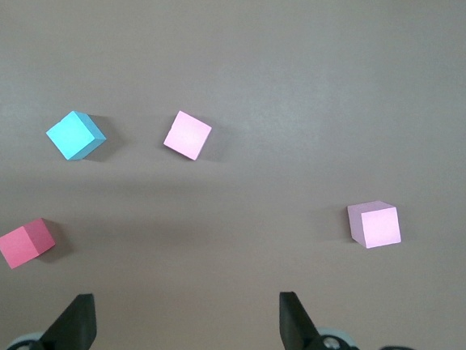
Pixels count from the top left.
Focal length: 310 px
Query: so is the light blue block at 76,136 left of the tool tip or what
A. No
B. Yes
Result: B
Query: In the gripper's frame of reference, is the light blue block at 76,136 up or down from the jaws' axis, and how much?
A. down 95 mm
B. up 95 mm
Result: B
Query: What's the depth of the light blue block at 76,136 in this frame?
A. 141 mm
B. 218 mm
C. 335 mm
D. 516 mm
Result: D
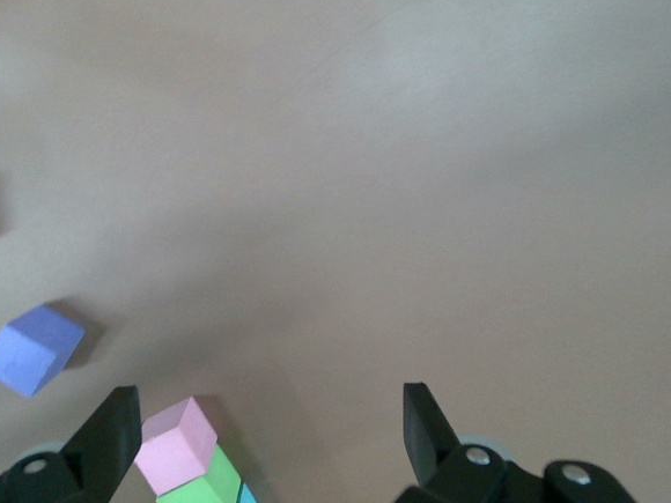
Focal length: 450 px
Query: so is the purple block at 31,349 left of the tool tip or what
A. Yes
B. No
Result: A
Query: In the gripper's frame of reference, is the pink block at 178,436 up or down from the jaws' axis, and how much?
A. up 183 mm
B. down 183 mm
Result: B
Query: What's the depth of the green block at 216,486 in this frame?
A. 469 mm
B. 230 mm
C. 955 mm
Result: A
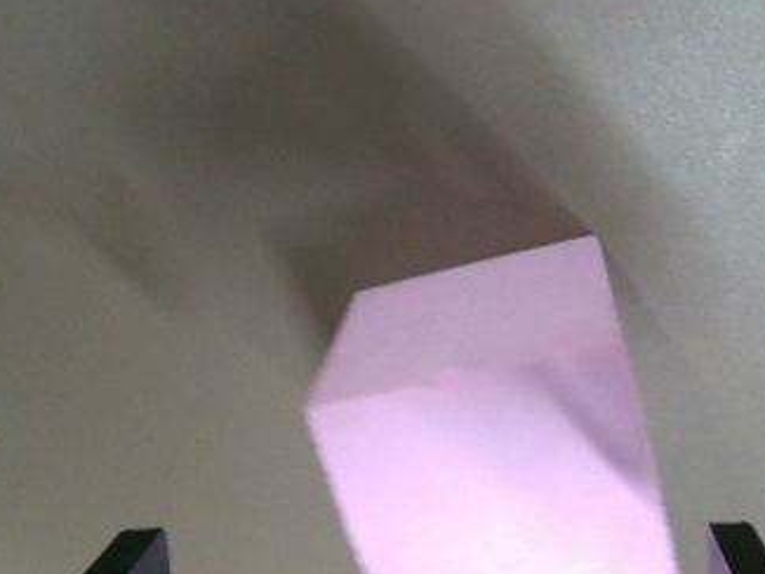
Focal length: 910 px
Query: In the gripper's frame of reference, is the purple block at 479,426 up or down from the jaws' axis, and how much? Use millimeters. A rough figure will do.
Result: up 19 mm
Query: What's the depth of the purple block at 479,426 in this frame?
A. 262 mm
B. 166 mm
C. 414 mm
Result: B
